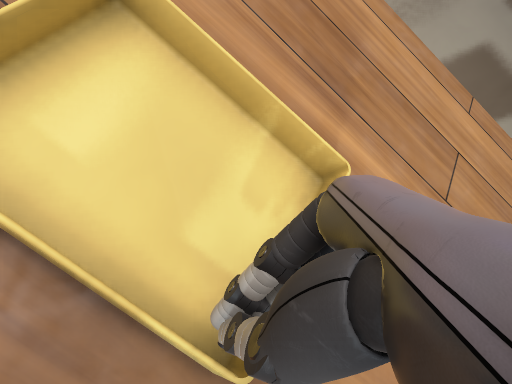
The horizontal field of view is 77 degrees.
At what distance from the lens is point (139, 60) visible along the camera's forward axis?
0.276 m

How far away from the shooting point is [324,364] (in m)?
0.080

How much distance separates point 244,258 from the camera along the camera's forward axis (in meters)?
0.262

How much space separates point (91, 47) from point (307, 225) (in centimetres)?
23.8

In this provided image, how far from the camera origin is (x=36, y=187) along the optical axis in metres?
0.212

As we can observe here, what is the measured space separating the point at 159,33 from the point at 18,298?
232 mm

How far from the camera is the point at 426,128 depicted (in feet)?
1.487

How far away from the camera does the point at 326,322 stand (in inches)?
2.97

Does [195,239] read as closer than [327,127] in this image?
Yes

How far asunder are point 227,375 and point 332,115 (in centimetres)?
28.8

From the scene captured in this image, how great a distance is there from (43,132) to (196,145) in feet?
0.359

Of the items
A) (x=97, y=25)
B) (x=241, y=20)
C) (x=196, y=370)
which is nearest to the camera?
(x=196, y=370)

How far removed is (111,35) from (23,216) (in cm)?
16.4

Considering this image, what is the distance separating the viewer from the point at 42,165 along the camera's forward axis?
217 millimetres

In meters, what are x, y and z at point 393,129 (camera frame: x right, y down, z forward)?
(0.178, -0.081, 0.417)

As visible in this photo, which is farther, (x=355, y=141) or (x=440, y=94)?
(x=440, y=94)

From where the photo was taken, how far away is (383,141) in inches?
15.74

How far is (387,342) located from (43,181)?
0.228 metres

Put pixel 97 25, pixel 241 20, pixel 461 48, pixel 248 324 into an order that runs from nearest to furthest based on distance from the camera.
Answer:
pixel 248 324 → pixel 97 25 → pixel 241 20 → pixel 461 48

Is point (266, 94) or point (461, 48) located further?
point (461, 48)

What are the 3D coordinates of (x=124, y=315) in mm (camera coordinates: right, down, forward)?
(-87, 82, 215)

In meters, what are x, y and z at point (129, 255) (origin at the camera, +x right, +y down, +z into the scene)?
(-0.088, 0.044, 0.224)

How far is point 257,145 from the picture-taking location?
0.305m
